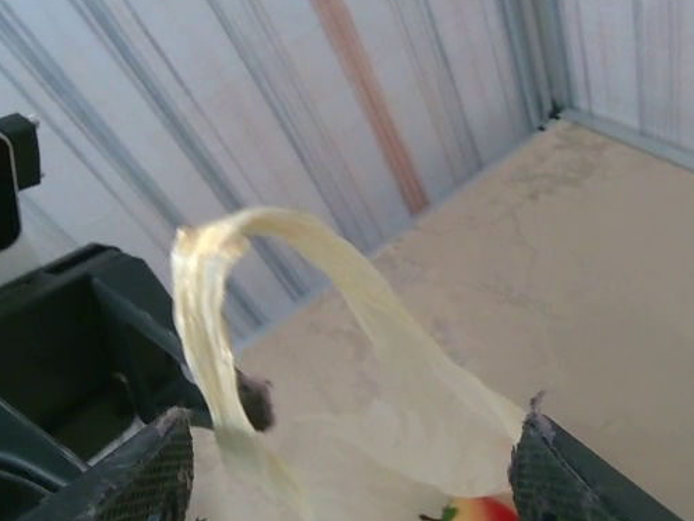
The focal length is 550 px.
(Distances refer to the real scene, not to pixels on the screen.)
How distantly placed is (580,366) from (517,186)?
286 mm

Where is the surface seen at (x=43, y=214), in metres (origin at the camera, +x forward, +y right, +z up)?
(0.617, -0.341, 0.052)

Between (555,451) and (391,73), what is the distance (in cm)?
69.2

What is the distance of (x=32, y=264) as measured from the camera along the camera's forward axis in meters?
0.197

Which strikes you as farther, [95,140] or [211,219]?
[211,219]

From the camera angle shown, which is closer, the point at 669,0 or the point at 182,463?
the point at 182,463

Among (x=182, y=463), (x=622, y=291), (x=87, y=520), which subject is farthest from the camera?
(x=622, y=291)

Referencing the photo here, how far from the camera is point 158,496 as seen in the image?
0.263 feet

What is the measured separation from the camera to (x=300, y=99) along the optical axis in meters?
0.680

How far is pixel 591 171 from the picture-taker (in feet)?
2.269

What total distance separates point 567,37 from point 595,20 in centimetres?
6.1

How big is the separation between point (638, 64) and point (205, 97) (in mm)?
521

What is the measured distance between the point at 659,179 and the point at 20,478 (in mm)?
689

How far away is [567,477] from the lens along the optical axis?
0.073 m

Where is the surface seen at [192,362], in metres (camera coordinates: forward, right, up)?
(0.149, -0.042, -0.027)

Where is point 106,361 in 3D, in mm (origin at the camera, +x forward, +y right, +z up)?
(205, -89, -37)

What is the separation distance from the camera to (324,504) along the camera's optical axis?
53.9 cm

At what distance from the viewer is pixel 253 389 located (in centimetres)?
17.0

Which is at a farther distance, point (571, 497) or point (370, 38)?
point (370, 38)

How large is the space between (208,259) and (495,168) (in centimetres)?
69.5

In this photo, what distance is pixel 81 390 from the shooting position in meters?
0.198

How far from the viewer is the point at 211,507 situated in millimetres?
589

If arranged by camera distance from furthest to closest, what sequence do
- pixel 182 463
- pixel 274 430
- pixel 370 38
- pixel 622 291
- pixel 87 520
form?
pixel 370 38
pixel 274 430
pixel 622 291
pixel 182 463
pixel 87 520
